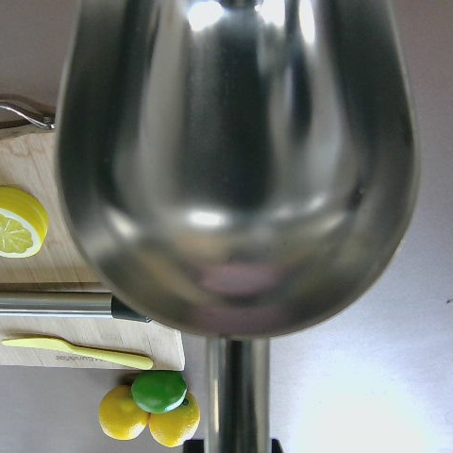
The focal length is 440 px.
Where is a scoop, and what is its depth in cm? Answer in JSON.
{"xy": [237, 159], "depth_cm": 11.6}
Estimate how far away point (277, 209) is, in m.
0.115
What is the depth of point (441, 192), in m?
0.337
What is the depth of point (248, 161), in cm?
11.6
